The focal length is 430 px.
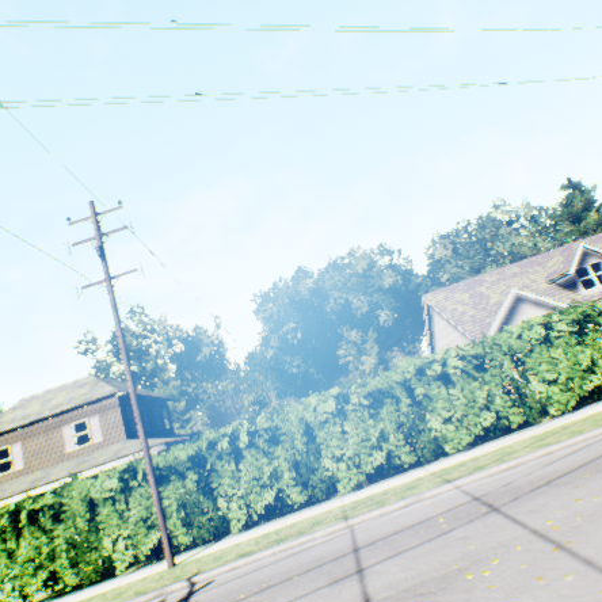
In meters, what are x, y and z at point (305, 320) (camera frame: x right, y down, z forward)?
(0.54, 2.91, 64.85)

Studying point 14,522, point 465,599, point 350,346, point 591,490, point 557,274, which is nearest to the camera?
point 465,599

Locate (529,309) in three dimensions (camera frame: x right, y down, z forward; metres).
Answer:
(13.06, 0.49, 25.63)

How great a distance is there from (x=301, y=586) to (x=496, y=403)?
9478 mm

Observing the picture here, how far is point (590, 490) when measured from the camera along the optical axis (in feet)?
25.2

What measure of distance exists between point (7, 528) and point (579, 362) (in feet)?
63.6

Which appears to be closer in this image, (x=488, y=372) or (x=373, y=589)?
(x=373, y=589)

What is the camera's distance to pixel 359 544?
9.03 metres

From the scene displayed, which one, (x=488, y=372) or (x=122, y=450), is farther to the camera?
(x=122, y=450)

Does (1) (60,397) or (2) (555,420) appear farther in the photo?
(1) (60,397)

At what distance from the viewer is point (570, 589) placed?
502 cm

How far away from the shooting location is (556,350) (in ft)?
49.6

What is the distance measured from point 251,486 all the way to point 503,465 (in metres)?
7.53

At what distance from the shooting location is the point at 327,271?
79.6 m

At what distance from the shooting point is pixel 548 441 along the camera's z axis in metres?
11.7

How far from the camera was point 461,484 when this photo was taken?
1081 centimetres

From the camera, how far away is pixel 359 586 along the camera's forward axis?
7.00 meters

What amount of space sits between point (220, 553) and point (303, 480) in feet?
11.4

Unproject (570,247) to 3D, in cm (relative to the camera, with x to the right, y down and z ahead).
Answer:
(1622, -326, 2694)

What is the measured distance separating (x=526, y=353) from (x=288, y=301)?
156ft

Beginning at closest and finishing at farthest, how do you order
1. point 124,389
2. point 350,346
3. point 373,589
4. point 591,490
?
point 373,589, point 591,490, point 124,389, point 350,346

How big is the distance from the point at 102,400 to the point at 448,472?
73.5ft

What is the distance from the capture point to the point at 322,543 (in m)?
10.1
